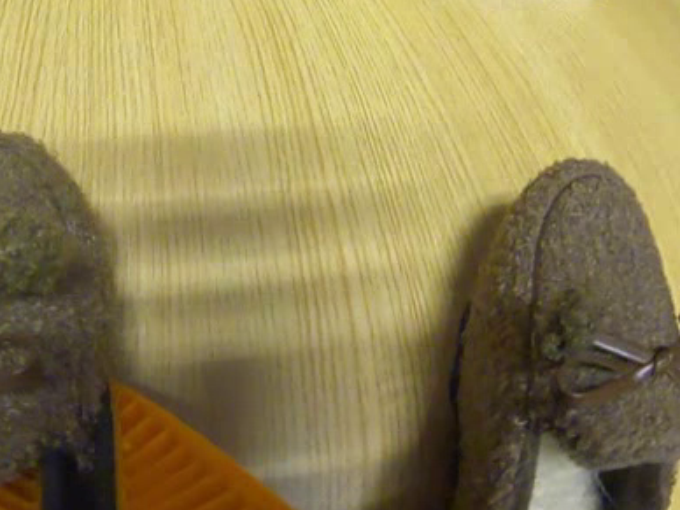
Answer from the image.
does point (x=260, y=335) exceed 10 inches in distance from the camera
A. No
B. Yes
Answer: A. No
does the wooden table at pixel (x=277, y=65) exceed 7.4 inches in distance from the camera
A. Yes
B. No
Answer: A. Yes
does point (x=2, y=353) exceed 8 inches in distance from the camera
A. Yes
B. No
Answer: B. No
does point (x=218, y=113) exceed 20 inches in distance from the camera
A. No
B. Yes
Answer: A. No
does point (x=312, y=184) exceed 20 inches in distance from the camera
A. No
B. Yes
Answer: A. No
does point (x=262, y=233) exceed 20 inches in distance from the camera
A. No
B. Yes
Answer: A. No
